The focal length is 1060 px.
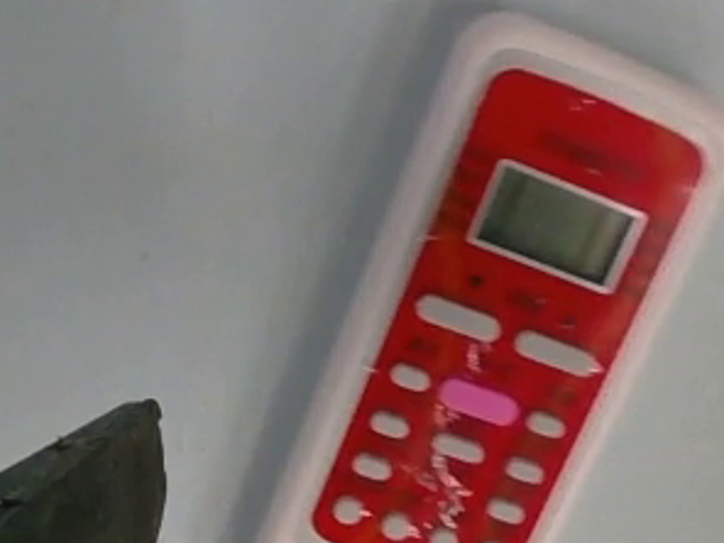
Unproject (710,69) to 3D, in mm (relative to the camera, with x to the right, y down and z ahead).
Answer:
(64, -37, 189)

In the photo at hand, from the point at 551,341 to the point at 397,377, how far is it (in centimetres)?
2.8

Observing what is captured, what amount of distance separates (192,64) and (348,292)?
5.0 cm

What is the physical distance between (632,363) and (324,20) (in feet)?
0.269

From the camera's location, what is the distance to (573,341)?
18.5cm

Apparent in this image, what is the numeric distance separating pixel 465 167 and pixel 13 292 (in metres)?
0.089

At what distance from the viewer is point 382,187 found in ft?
0.644

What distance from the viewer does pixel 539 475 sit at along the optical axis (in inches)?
7.56

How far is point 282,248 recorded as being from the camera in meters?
0.200

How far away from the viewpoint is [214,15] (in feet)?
0.616

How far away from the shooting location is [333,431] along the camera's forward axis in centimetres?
19.3

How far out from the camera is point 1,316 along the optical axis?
20.5 centimetres

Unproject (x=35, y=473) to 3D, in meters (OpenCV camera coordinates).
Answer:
(-0.035, 0.022, 0.117)

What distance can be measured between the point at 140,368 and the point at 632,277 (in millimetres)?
95

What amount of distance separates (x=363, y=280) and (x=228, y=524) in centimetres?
6.3

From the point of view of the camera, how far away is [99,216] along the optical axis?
0.653 feet

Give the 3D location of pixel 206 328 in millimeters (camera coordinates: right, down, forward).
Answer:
(-29, 11, 205)

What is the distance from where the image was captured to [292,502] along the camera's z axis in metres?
0.200
